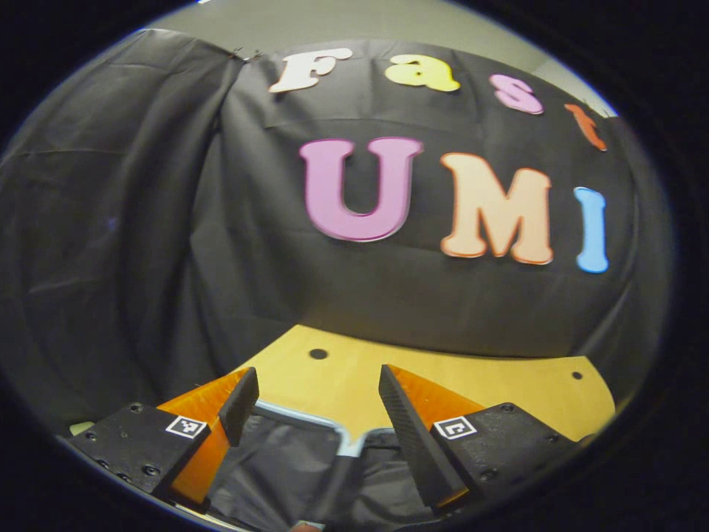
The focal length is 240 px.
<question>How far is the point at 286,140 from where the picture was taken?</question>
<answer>57.4 cm.</answer>
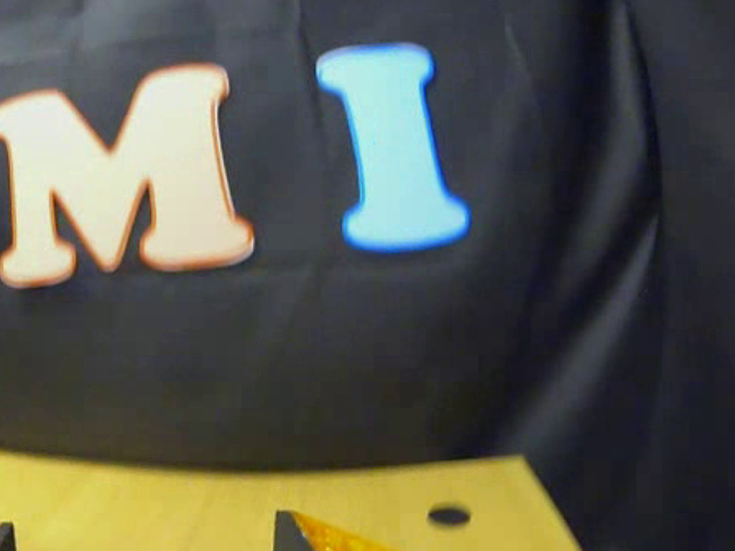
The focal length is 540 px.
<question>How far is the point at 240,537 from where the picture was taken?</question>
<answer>53.9 cm.</answer>
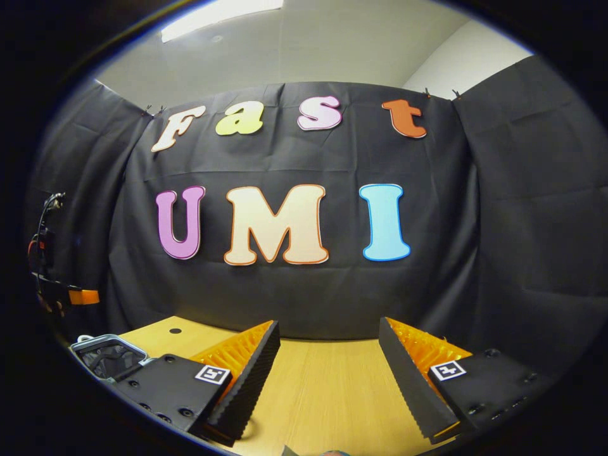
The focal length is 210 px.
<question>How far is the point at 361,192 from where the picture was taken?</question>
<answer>67.4 cm.</answer>
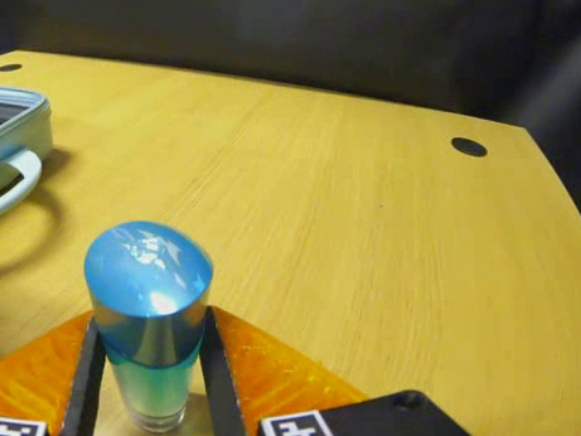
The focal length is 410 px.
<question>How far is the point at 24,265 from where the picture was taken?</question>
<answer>27.0 cm.</answer>
